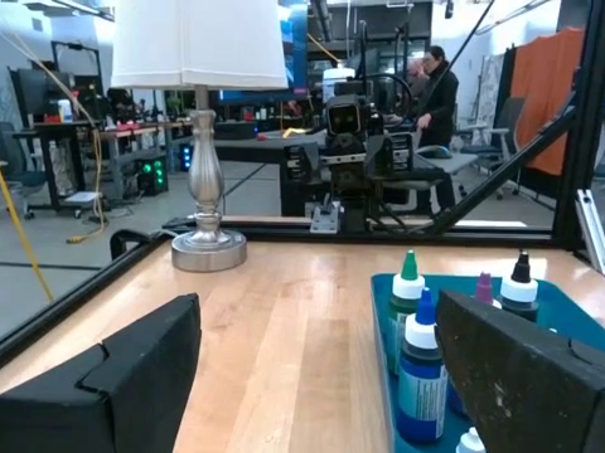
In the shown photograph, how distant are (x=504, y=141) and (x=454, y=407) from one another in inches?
164.28

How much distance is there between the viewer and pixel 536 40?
3.92m

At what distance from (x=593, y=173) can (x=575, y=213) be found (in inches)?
2.71

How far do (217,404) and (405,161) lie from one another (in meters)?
0.41

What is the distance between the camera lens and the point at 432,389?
287mm

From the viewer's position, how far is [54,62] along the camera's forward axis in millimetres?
4401

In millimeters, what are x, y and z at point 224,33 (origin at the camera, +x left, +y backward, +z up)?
(95, -494, 236)

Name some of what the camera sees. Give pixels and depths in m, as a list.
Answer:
- bottles [421,365]: 0.284 m

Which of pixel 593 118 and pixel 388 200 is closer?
pixel 593 118

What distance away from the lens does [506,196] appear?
4.08 meters

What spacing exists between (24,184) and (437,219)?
4.15 meters

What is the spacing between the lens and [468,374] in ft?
0.30

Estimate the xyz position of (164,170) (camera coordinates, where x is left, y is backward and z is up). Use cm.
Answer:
(158.3, -458.2, 64.1)

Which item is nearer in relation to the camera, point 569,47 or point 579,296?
point 579,296

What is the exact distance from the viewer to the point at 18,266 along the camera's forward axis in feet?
8.62

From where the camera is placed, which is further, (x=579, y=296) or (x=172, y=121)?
(x=172, y=121)

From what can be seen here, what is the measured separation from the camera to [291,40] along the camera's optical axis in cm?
161.8

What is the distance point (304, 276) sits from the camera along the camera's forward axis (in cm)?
60.4
